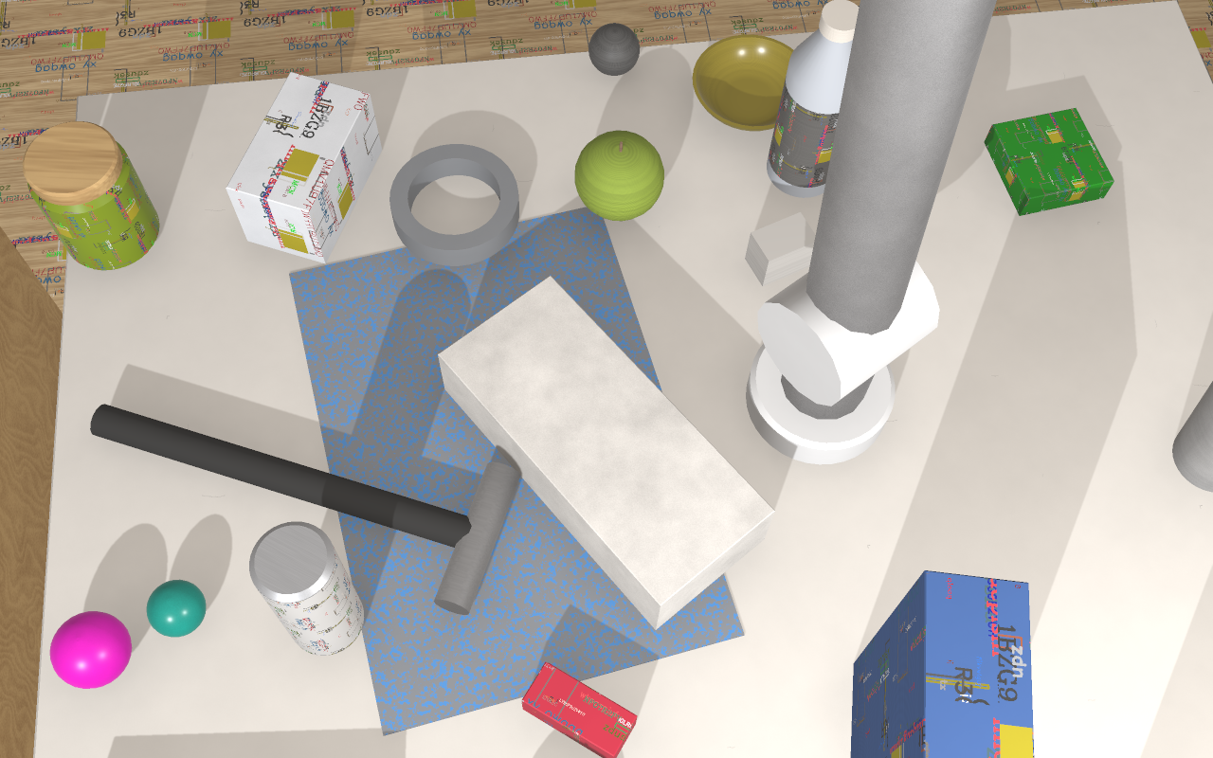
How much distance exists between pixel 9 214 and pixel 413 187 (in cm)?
109.3

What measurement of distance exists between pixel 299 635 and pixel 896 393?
486mm

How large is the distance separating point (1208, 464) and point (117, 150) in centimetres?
84.7

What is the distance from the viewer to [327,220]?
1.03 meters

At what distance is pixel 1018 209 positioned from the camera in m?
1.09

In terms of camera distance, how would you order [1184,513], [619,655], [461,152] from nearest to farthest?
[619,655]
[1184,513]
[461,152]

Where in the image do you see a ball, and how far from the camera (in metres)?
(614, 49), 1.112 metres

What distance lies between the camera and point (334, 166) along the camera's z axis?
101.2 cm

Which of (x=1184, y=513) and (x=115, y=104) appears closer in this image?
(x=1184, y=513)

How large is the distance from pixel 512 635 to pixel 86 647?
285 mm

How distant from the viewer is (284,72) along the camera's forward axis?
202.3cm

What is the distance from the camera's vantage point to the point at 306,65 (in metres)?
2.03

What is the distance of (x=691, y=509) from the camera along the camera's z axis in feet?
2.95

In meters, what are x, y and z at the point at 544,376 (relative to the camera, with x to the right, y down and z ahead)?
(-0.045, -0.002, 0.943)

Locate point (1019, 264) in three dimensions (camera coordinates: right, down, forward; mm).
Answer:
(343, -95, 1069)

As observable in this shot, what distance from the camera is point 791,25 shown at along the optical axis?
208.9 centimetres

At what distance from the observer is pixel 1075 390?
1017 millimetres

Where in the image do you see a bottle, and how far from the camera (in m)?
(812,104), 0.989 m

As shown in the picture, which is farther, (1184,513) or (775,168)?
(775,168)
